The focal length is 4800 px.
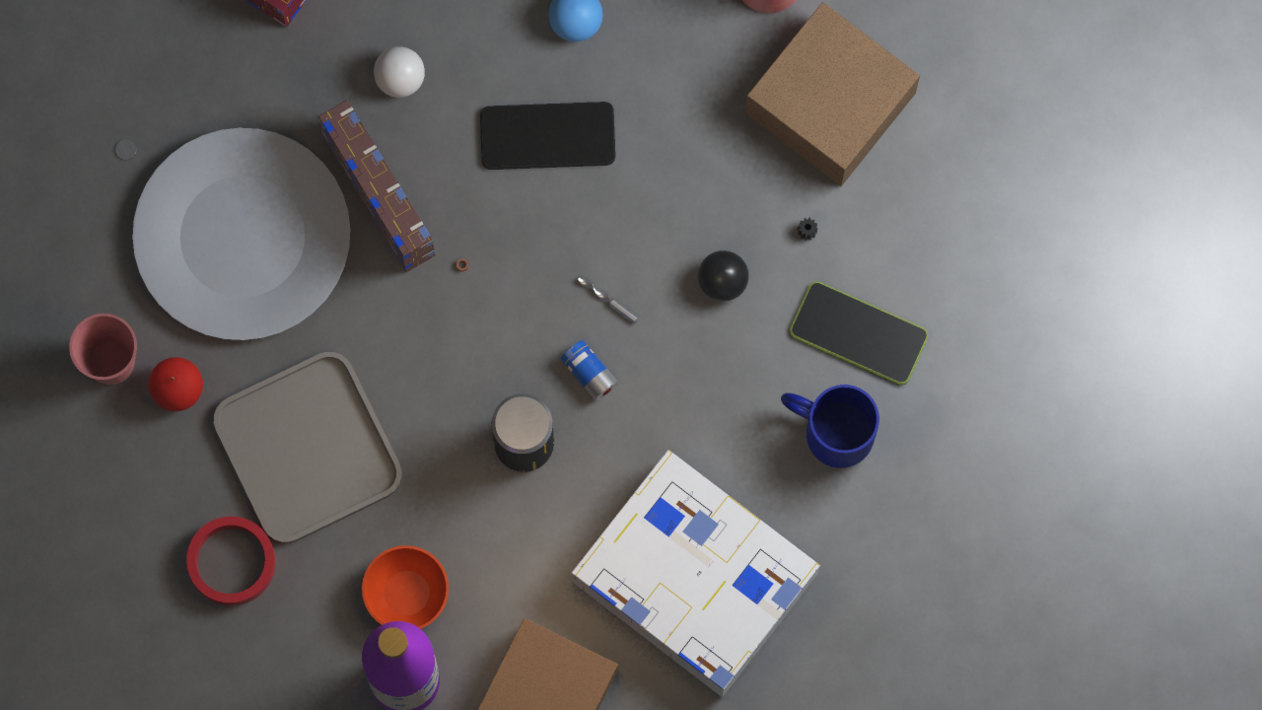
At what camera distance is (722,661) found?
519.0cm

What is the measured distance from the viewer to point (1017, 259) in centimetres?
534.5

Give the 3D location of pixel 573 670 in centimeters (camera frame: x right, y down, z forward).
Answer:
(-6.2, 34.1, 520.1)

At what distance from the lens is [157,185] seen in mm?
5341

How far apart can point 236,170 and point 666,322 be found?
0.509m

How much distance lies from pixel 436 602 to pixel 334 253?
40.6cm

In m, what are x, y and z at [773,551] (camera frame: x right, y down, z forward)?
(0.155, 0.213, 5.214)

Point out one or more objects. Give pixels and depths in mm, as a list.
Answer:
- ball (575, 19): 5337 mm

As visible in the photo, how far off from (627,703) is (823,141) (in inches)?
25.73

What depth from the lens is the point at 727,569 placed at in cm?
521.0

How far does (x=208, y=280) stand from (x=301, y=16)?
0.320 m

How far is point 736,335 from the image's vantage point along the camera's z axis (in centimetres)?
532.7

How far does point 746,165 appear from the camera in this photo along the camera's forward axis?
5.365m

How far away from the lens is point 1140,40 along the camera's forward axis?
17.701 feet

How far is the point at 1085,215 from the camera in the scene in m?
5.356
